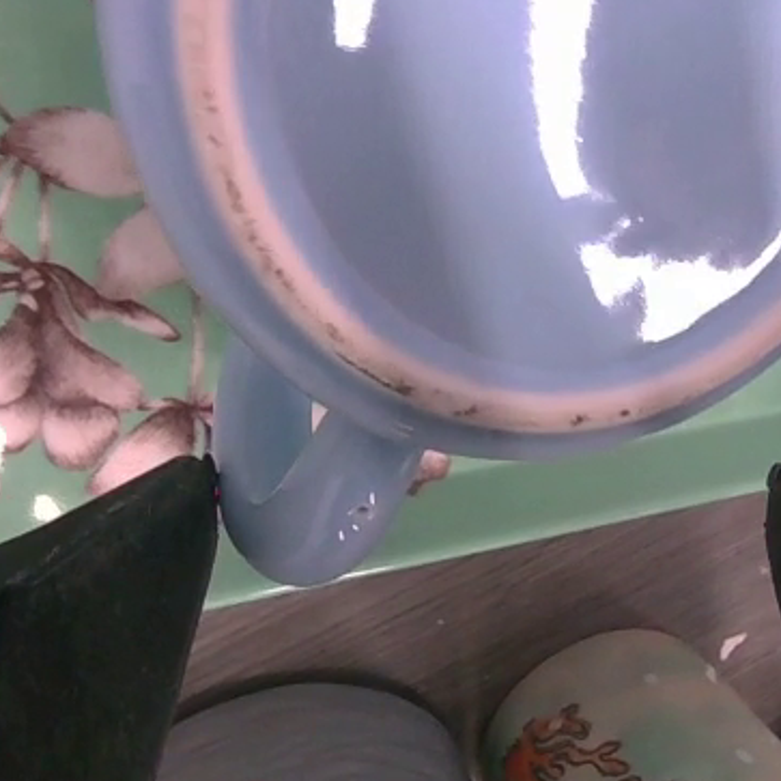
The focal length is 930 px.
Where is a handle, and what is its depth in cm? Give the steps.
Pixel: (313, 485)
Edges: (214, 436), (382, 535)
Apparent size = √((382 - 214)² + (535 - 436)²) = 195 px
True size ≈ 2.9 cm
Distance = focal length × true size / apparent size = 930 × 2.9 / 195 = 13.8 cm
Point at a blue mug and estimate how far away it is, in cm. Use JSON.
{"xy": [528, 78], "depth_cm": 9.6}
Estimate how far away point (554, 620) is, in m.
0.25
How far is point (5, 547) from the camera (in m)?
0.10
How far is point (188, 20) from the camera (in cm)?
8.3
